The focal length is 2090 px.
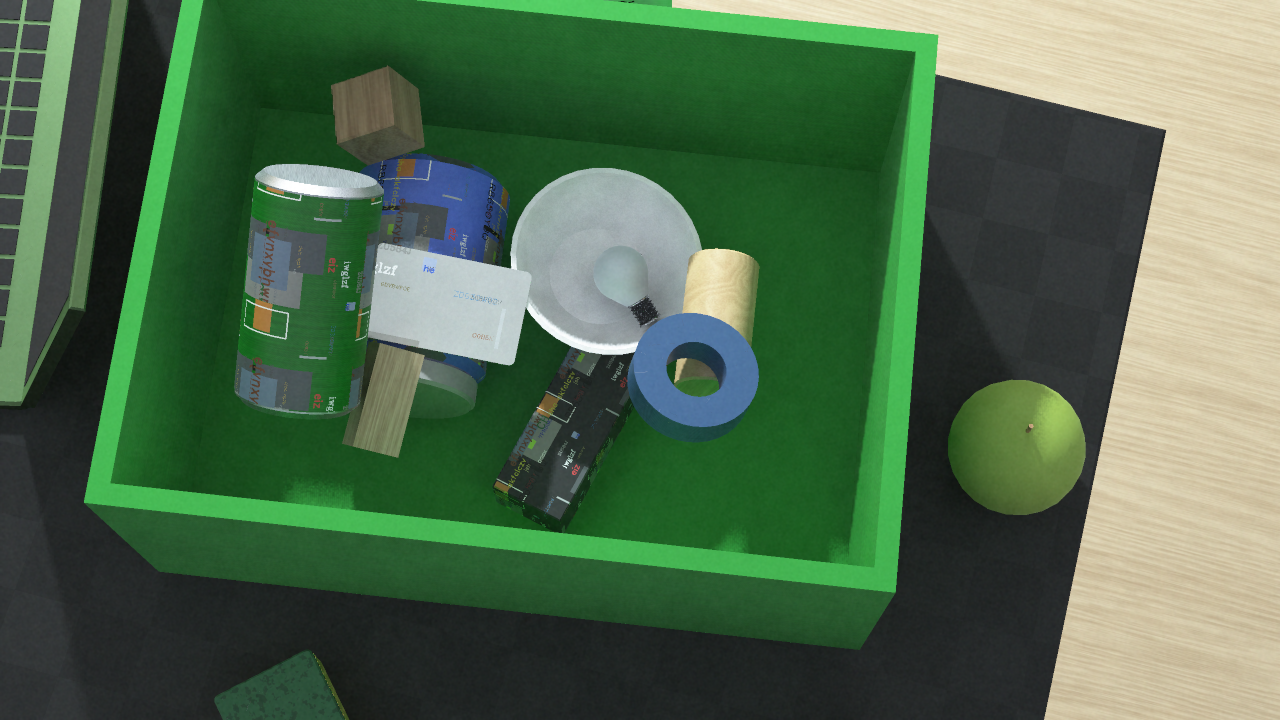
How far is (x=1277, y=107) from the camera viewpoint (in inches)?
89.80

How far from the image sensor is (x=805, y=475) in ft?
3.95

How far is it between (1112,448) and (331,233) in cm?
129.9

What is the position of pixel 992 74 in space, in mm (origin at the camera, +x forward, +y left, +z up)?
(2292, -386, 313)

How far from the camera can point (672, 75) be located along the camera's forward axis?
116.2 centimetres

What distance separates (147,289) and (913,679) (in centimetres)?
47.1

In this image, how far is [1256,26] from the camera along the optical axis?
2310 mm

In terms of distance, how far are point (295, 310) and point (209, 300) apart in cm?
15.5

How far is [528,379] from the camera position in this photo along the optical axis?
1.22 metres

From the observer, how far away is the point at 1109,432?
2.17m

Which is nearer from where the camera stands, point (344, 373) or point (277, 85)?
point (344, 373)

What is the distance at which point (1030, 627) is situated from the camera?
1182 millimetres

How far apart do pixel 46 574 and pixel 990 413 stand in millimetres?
540

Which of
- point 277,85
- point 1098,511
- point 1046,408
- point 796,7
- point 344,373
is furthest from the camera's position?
point 796,7

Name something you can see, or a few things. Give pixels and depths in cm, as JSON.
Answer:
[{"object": "card", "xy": [448, 304], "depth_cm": 114.0}, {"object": "bulb", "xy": [625, 281], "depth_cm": 115.4}]

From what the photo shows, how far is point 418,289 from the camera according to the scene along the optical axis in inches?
44.89

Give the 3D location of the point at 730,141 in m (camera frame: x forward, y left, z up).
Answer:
(1.241, -0.054, 0.130)

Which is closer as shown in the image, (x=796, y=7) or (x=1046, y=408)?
(x=1046, y=408)
